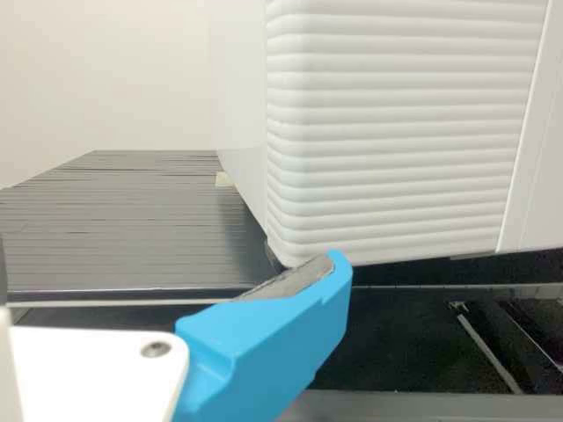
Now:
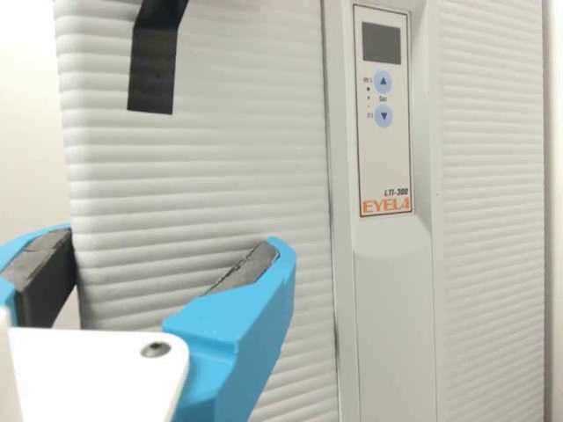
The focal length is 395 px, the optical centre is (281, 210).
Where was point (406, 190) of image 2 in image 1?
out of view
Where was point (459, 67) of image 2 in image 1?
out of view
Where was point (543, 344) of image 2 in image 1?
out of view
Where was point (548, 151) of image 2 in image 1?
out of view
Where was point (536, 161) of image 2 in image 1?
out of view
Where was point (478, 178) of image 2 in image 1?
out of view
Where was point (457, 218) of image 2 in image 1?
out of view
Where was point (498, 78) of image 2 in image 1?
out of view
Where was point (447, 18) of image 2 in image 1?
out of view
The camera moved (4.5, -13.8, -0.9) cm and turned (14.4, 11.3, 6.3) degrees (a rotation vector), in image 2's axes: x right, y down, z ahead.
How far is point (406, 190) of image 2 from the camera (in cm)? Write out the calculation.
Match in image 1: out of view, so can't triangulate
Depth ≈ 20.4 cm
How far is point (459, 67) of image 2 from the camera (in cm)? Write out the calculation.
Match in image 1: out of view, so can't triangulate
Depth ≈ 21.7 cm
